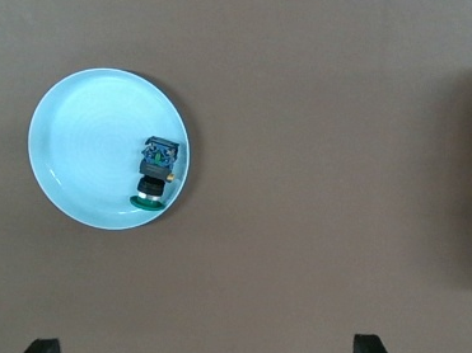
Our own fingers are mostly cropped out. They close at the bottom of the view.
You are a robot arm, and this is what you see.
For alignment with the light blue plate seen at (94, 121), would you move the gripper left or right? Answer in JSON.
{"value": "left"}

The light blue plate seen at (94, 121): still ahead of the fingertips after they advance 0.27 metres in the direction they face? Answer in JSON.
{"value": true}

I want to point straight at the light blue plate seen at (94, 121). In my camera view, up or down? Answer in JSON.
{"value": "up"}

